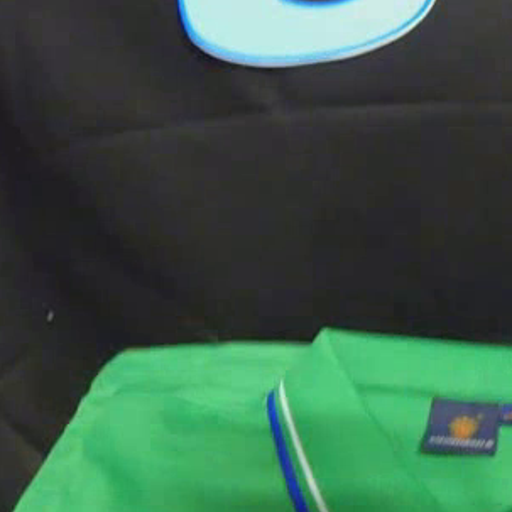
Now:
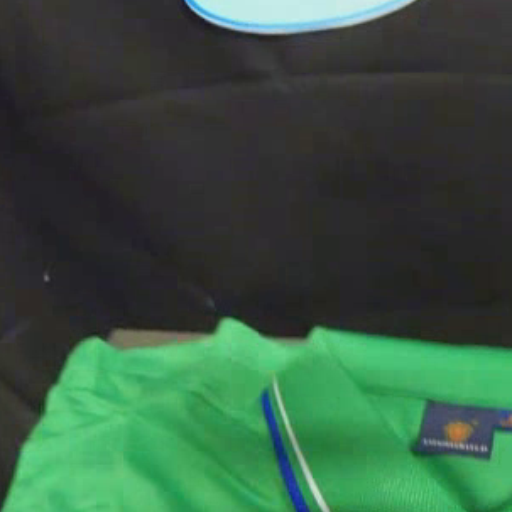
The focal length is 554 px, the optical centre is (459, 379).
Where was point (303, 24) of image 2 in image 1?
[304, 56]
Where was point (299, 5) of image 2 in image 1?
[300, 37]
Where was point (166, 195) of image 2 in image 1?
[170, 229]
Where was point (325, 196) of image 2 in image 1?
[328, 229]
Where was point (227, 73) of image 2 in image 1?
[230, 106]
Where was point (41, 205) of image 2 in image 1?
[45, 239]
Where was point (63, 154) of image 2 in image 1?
[67, 187]
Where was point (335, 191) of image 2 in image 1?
[338, 223]
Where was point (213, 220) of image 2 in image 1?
[217, 254]
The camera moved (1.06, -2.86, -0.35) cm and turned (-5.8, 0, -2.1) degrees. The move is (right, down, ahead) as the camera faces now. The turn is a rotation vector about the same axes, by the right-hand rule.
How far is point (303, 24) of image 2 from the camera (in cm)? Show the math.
Match in image 1: (304, 56)
Lens distortion: too large to triangulate
Depth ~ 44.8 cm
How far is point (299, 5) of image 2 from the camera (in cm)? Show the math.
Match in image 1: (300, 37)
Lens distortion: too large to triangulate
Depth ~ 42.9 cm
